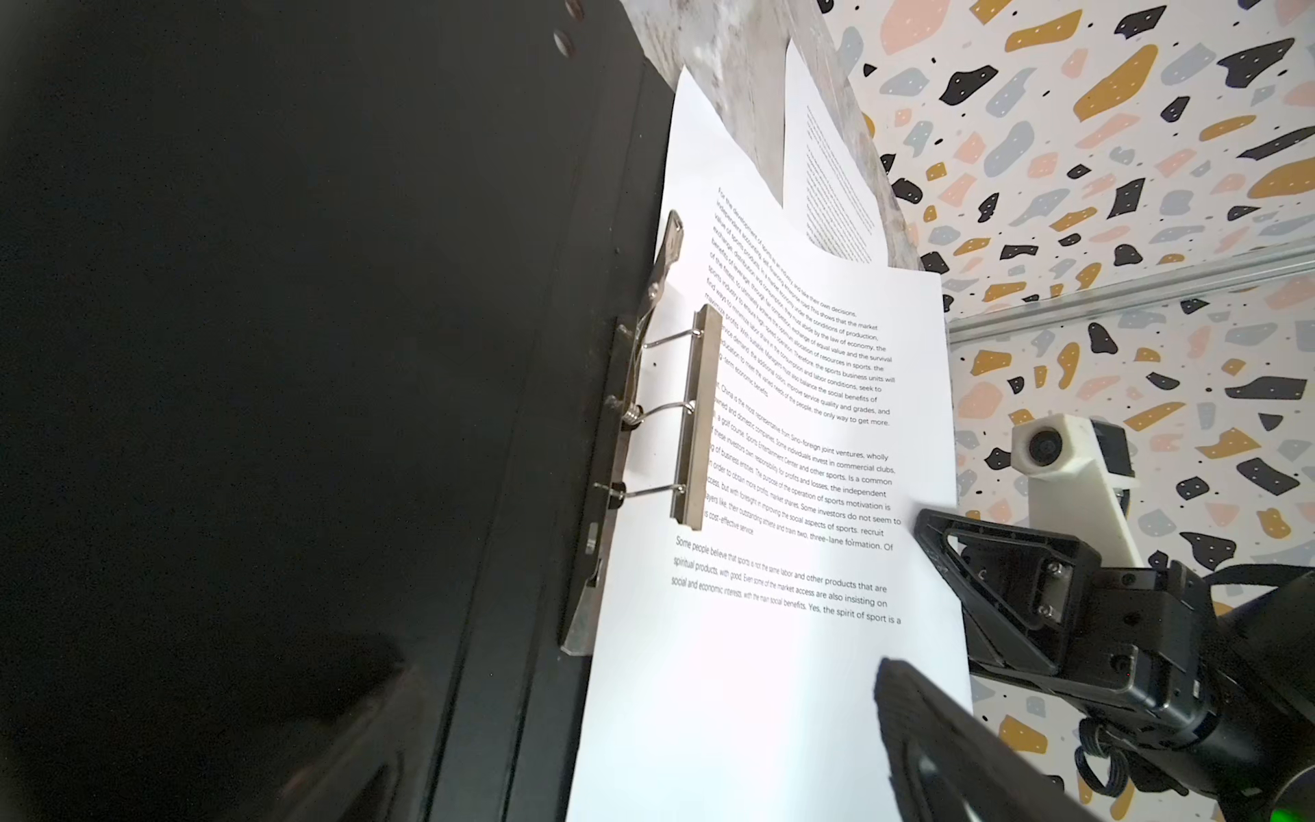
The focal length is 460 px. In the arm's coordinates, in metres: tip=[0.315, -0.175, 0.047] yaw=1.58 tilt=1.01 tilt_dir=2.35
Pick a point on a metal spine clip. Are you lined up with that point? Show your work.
Metal spine clip: pixel (686, 419)
Spot straight below the gripper: (542, 664)
Gap right in the image ≈ 0.039 m
Gap up in the image ≈ 0.062 m
Image right, in the arm's axes = (cos(yaw), sin(yaw)) = (cos(1.58), sin(1.58)) = (-0.009, 1.000)
Image up, in the arm's axes = (-sin(yaw), cos(yaw)) = (-1.000, -0.009)
Move = gap right * image right + gap up * image up = 0.039 * (-0.009, 1.000) + 0.062 * (-1.000, -0.009) = (-0.062, 0.038) m
Goal = tip + move = (0.315, -0.175) + (-0.062, 0.038) = (0.253, -0.137) m
Length of the move = sqrt((-0.062)^2 + 0.038^2) = 0.073 m
Lined up (within 0.02 m)? 0.073 >= 0.02, so no
